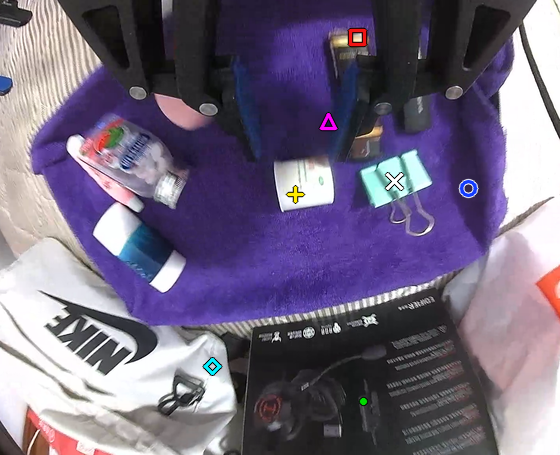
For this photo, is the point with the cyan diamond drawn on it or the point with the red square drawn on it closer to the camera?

The point with the red square drawn on it

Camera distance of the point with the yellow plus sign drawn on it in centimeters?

About 13.1 cm

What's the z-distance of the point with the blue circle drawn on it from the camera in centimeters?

About 13.6 cm

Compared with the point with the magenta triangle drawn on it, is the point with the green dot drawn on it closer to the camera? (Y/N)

N

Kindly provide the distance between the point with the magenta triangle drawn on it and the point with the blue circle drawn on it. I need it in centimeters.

About 11.5 cm

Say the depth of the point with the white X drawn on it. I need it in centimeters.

About 13.7 cm

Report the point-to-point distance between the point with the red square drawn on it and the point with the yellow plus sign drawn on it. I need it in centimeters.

About 9.7 cm

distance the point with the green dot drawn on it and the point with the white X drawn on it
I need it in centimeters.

About 17.5 cm

